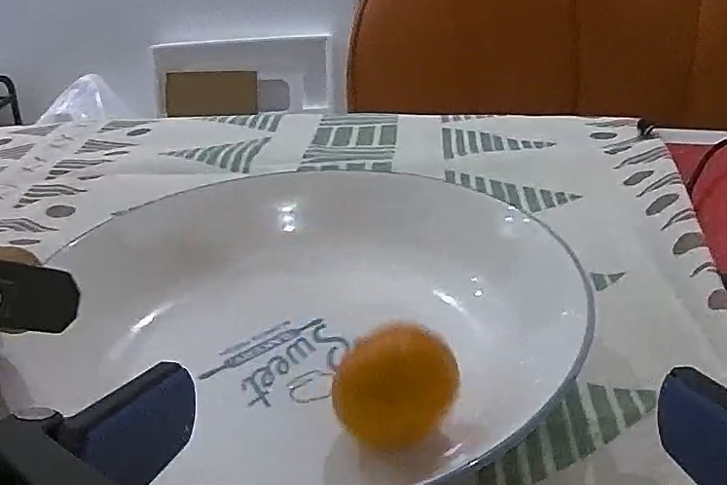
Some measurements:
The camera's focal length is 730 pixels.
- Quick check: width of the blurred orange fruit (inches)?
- Approximately 1.3 in.
